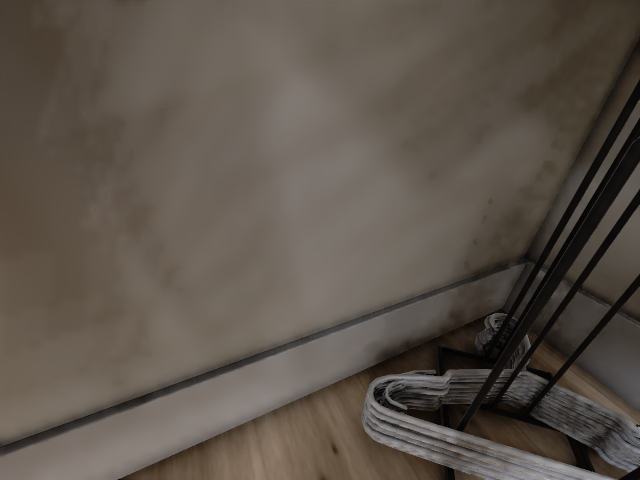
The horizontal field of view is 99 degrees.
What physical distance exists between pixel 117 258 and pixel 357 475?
0.395 metres

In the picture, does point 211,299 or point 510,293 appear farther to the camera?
point 510,293

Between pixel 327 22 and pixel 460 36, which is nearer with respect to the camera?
pixel 327 22

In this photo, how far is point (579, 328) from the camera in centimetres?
49.7

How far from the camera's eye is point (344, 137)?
26.3 cm

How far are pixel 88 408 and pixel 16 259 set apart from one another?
193mm

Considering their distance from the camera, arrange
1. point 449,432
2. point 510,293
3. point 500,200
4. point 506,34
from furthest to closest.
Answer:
point 510,293 > point 500,200 > point 449,432 > point 506,34

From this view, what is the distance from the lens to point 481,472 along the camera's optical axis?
34.2 cm

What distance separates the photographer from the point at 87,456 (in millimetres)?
312

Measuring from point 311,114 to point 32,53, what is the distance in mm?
176

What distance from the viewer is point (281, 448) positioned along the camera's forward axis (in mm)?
391

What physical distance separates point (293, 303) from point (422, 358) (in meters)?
0.316

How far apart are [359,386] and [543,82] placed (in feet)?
1.661

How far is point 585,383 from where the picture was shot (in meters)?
0.485

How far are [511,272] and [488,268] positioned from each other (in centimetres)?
6.5

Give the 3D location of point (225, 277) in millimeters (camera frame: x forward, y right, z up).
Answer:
(286, -98, -39)

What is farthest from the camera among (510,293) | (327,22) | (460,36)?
(510,293)

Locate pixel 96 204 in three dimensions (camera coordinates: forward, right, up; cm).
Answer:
(20.5, -16.6, 2.6)

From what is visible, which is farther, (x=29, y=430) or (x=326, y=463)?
(x=326, y=463)

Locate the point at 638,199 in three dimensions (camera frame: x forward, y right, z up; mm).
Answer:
(236, 273, 35)

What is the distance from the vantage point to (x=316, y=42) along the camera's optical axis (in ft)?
0.698

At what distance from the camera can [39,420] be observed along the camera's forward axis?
0.910 ft

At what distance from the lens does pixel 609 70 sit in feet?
1.255
